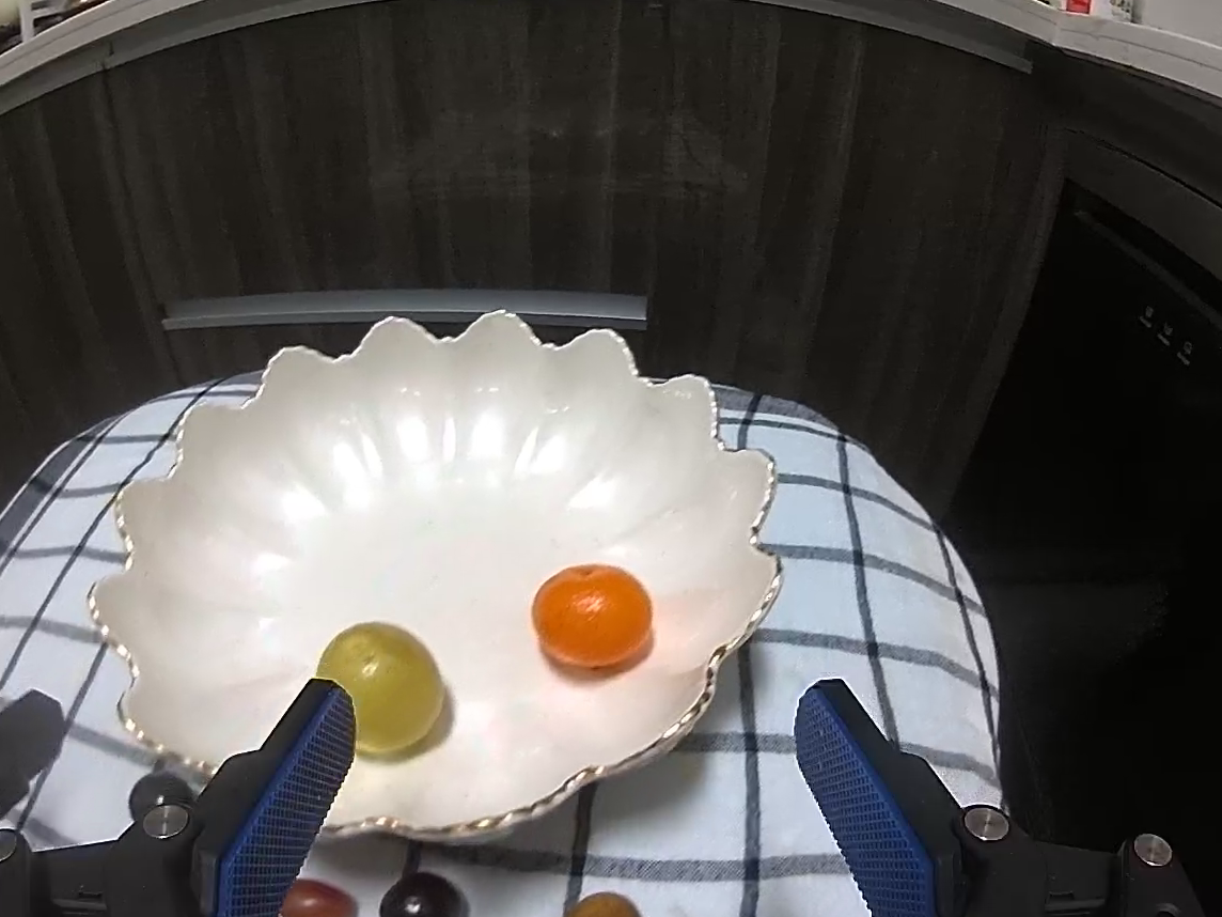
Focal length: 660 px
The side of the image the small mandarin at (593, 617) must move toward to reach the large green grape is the left.
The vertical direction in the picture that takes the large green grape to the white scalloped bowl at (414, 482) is up.
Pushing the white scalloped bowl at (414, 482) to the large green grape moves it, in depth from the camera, closer
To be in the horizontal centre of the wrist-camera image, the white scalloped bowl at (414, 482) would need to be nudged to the right.
